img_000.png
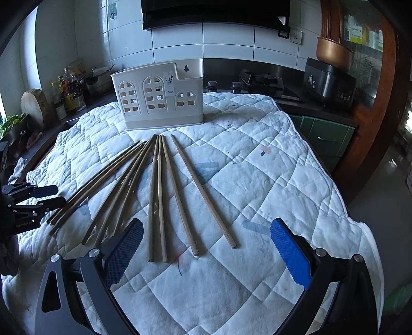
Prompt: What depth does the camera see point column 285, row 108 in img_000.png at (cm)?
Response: 54.1 centimetres

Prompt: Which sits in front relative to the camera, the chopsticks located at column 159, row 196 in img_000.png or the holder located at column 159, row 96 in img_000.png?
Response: the chopsticks

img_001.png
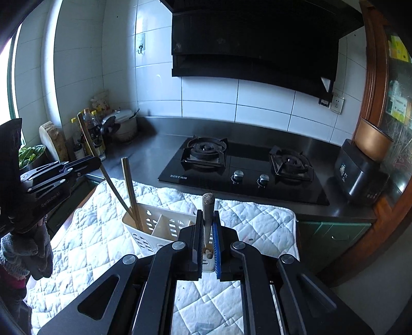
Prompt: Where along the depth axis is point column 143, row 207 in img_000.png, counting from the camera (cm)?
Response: 19.5 centimetres

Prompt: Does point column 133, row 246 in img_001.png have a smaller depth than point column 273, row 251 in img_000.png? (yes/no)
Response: no

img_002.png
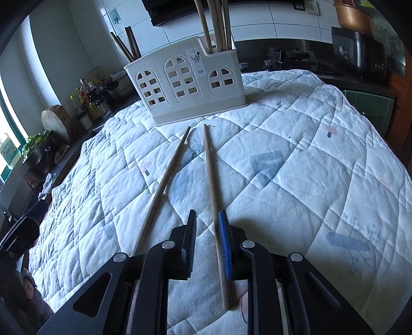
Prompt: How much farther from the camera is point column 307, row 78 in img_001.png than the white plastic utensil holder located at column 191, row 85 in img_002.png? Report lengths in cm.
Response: 35.1 centimetres

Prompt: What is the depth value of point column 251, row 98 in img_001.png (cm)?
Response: 79.5 centimetres

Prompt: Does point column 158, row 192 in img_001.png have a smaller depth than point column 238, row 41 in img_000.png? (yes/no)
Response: yes

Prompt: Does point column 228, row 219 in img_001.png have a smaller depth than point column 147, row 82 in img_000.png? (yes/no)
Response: no

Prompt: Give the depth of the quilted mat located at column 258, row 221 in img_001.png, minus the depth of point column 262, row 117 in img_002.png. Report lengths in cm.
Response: 22.7 centimetres

